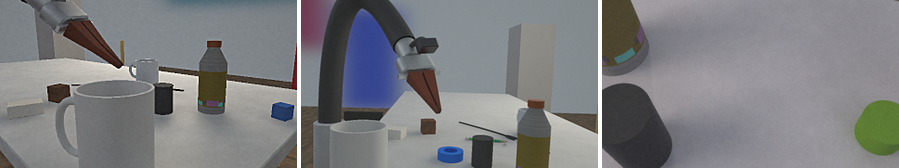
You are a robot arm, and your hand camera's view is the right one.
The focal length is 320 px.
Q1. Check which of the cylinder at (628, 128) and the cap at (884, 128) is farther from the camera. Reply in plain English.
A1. Of the cylinder at (628, 128) and the cap at (884, 128), the one sitting further away is the cap.

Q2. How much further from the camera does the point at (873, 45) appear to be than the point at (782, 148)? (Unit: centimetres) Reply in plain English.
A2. The range offset of the point at (873, 45) beyond the point at (782, 148) is 5.3 centimeters.

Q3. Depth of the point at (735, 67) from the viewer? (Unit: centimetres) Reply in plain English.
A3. The depth at the point at (735, 67) is 29.2 centimeters.

